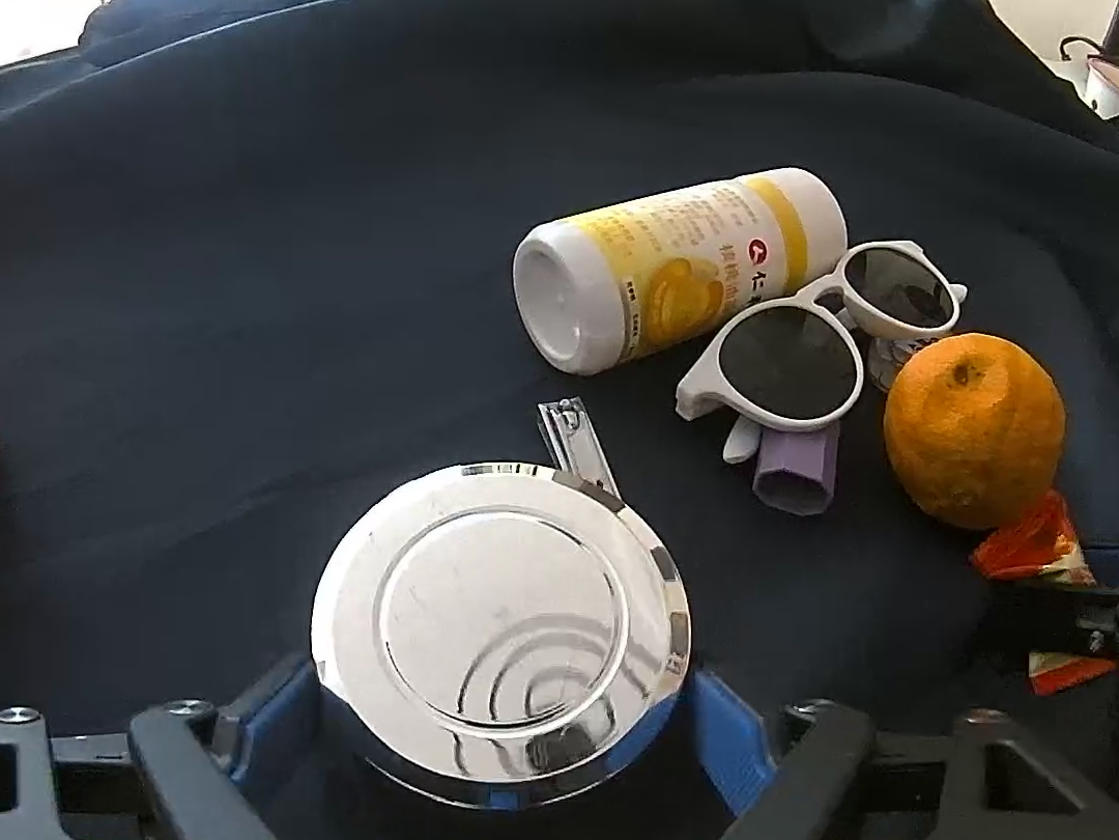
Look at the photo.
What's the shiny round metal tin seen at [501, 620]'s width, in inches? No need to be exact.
Just about 3 inches.
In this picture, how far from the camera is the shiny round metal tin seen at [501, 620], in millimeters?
141 millimeters from the camera.
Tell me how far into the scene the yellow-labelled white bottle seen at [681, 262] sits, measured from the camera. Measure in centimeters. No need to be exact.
21 centimeters.
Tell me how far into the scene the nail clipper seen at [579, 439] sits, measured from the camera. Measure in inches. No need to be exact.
It's about 8 inches away.
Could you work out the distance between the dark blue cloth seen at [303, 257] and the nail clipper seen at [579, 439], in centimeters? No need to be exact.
approx 12 centimeters
